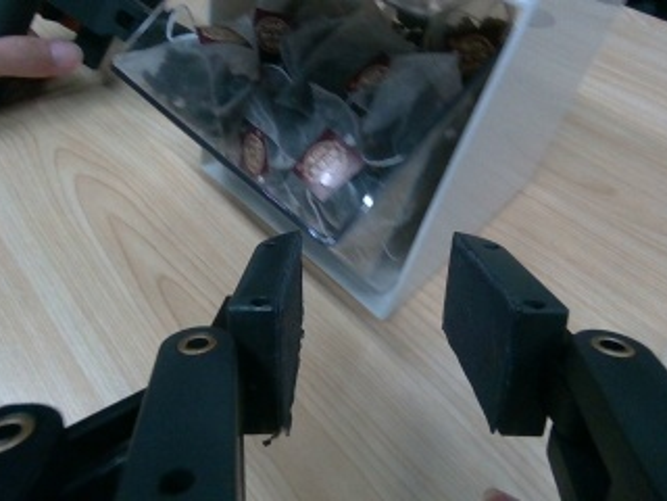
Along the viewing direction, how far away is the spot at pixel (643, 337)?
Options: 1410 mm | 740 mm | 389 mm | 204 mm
204 mm
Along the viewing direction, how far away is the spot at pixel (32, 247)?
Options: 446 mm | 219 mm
219 mm
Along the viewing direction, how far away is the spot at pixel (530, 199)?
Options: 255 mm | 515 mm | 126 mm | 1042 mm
255 mm
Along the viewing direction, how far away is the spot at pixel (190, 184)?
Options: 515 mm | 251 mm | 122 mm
251 mm
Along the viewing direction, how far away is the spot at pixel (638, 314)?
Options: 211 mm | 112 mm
211 mm
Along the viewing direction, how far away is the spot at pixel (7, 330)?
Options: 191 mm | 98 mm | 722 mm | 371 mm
191 mm
